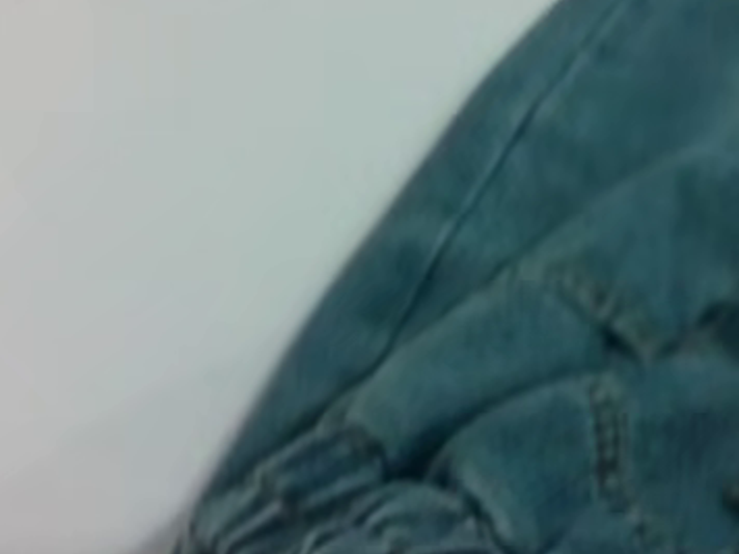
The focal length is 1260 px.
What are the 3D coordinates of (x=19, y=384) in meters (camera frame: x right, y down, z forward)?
(-0.075, 0.023, 0.278)

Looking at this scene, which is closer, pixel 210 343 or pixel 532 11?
pixel 210 343

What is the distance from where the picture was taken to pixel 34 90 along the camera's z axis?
31.7 cm

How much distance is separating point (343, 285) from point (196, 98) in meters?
0.065

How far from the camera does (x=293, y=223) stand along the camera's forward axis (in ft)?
1.012

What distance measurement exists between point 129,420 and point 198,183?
64 millimetres

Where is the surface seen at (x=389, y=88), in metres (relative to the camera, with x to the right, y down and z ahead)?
(0.005, -0.050, 0.334)

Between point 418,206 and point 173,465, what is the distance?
3.42 inches

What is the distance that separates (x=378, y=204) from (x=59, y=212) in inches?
2.99

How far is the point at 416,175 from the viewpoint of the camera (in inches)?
12.48

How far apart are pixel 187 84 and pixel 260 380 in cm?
8.5

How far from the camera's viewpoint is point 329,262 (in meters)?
0.305

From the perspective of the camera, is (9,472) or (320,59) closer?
(9,472)

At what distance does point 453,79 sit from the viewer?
339mm

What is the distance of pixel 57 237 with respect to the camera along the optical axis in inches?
11.69

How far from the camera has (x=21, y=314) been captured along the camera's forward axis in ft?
0.938

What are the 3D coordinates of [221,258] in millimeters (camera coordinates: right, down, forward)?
(-35, -4, 301)

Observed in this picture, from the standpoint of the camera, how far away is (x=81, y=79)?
320mm

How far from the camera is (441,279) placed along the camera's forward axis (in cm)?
30.0
